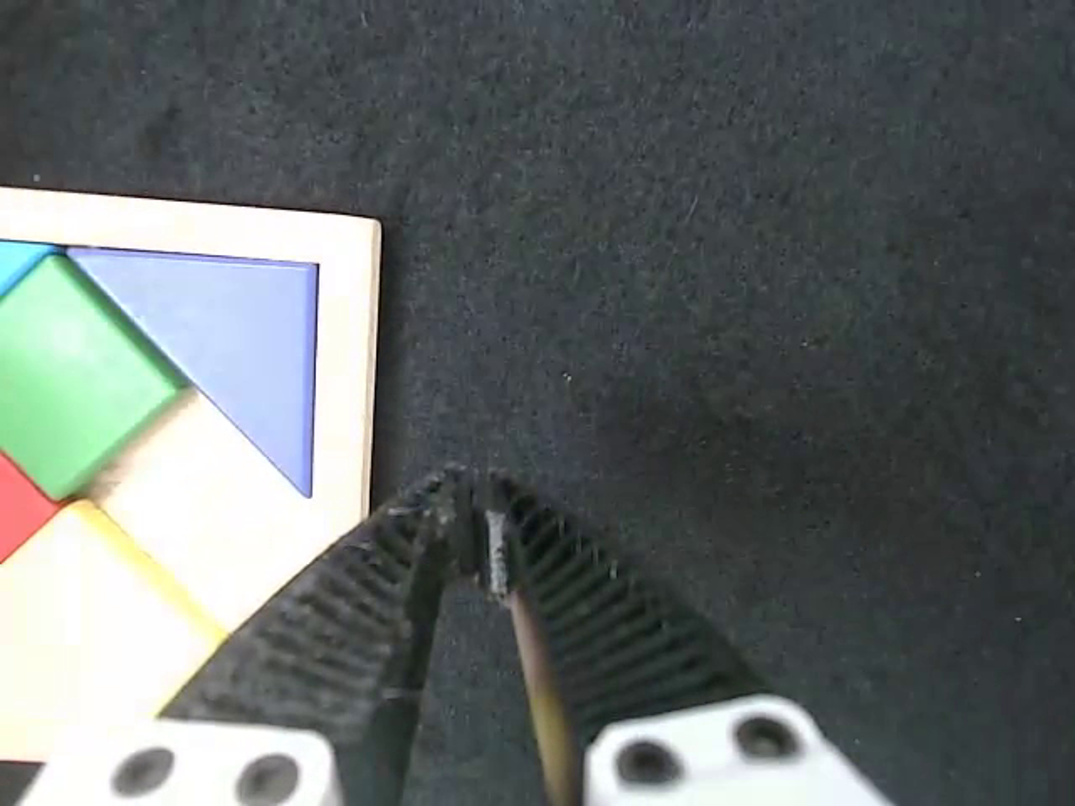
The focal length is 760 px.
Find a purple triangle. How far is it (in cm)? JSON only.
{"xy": [237, 329], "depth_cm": 14.8}
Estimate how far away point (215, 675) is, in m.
0.086
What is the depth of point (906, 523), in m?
0.168
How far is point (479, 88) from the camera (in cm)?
15.1
